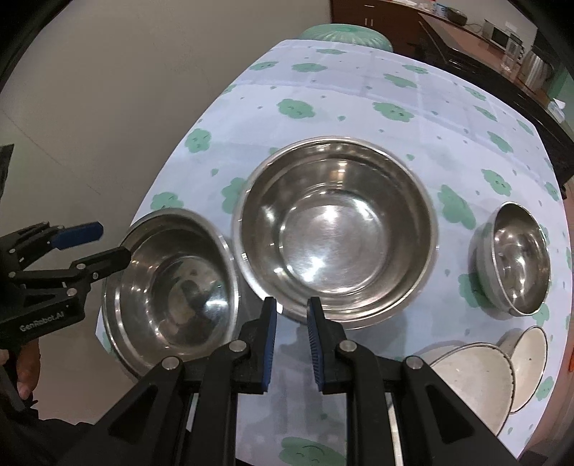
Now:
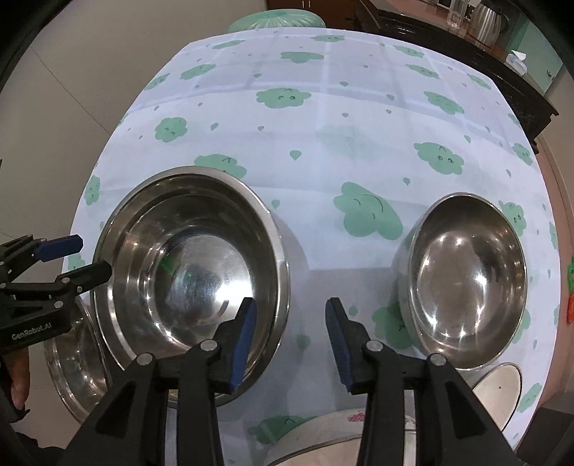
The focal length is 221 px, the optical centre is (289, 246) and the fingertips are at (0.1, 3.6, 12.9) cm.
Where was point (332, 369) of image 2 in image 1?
[436, 313]
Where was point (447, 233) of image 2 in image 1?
[504, 228]
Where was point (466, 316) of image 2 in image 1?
[514, 284]
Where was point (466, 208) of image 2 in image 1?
[515, 214]
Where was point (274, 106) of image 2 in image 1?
[389, 117]
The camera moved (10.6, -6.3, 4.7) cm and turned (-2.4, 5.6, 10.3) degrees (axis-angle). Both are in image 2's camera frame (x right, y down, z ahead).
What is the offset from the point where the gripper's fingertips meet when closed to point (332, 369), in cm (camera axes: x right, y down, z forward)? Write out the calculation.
In image 1: (436, 313)
Lens distortion: large, but it has little effect on this depth
With the camera's turn undone = (436, 313) rotated by (2.4, -5.6, -10.3) degrees = (414, 276)
Parallax in y = 276 - 369 = -93 px
Pixels from centre = 276 - 246 = 30 px
Depth = (focal length * move down - pixels from centre * move ahead) / parallax = (221 * (-6.3) - 30 * 4.7) / (-93) = (-1392.3 - 141) / (-93) = -1533.3 / (-93) = 16.5 cm
Right of the camera ≈ 3.6 cm
Down from the camera ≈ 10.4 cm
From the fingertips = (right, down, depth) - fingertips = (3.6, 10.4, 16.5) - (0.1, 3.6, 12.9) = (3.5, 6.8, 3.6) cm
If I closed now, would that point be between the fingertips? no
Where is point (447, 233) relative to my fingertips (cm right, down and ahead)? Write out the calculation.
In image 1: (504, 228)
Lens distortion: too large to triangulate
Depth by eye ≈ 14.0 cm
Right of the camera ≈ 12.4 cm
Down from the camera ≈ -1.0 cm
From the fingertips = (right, down, depth) - fingertips = (12.4, -1.0, 14.0) - (0.1, 3.6, 12.9) = (12.3, -4.6, 1.1) cm
If I closed now, would that point be between the fingertips? no
